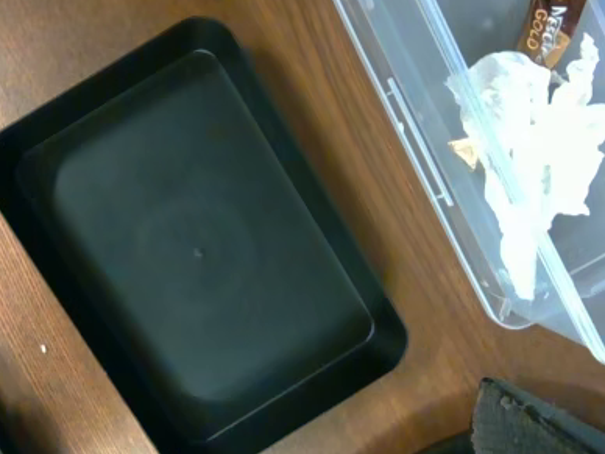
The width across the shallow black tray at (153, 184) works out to 20 centimeters.
